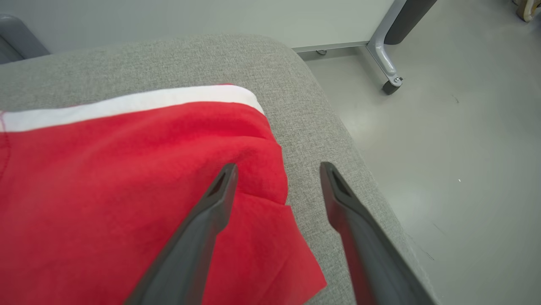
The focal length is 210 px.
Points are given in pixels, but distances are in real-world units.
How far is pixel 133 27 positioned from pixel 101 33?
0.07 m

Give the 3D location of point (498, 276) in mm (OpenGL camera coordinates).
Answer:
(613, -337, -516)

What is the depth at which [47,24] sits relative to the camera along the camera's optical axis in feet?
1.24

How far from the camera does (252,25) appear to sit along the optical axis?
549mm

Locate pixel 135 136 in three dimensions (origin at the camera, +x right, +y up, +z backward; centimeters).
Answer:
(-9.1, 1.0, -13.9)

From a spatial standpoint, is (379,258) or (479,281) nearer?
(379,258)

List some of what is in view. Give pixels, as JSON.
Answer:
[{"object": "garment", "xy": [110, 191]}, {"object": "wheeled frame leg", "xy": [386, 67]}]

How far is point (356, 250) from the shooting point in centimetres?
6.6

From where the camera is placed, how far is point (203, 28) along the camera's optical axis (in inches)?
19.96

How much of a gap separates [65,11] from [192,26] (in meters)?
0.24

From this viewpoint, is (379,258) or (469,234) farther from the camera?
(469,234)

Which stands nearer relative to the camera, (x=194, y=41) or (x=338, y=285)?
(x=338, y=285)

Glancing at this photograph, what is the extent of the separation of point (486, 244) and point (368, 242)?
78.8 cm

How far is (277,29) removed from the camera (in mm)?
590

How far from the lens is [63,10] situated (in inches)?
14.50

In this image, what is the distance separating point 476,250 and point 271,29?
833 millimetres

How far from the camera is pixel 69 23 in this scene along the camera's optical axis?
0.39 meters

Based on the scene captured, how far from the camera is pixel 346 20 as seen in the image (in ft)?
2.10
